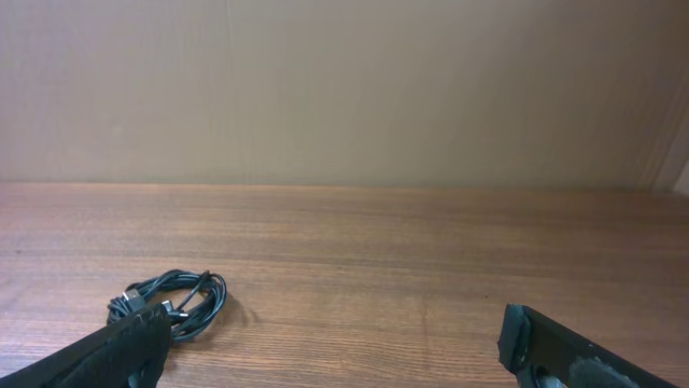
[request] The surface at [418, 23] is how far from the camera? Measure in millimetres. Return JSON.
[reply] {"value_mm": 528}
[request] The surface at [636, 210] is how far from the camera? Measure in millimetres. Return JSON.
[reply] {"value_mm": 531}
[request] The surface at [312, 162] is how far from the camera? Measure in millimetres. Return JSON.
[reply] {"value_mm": 636}
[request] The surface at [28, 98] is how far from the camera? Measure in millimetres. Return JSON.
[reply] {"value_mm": 620}
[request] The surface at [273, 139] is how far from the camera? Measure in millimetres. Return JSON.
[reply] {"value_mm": 623}
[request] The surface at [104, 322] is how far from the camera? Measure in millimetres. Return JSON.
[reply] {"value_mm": 345}
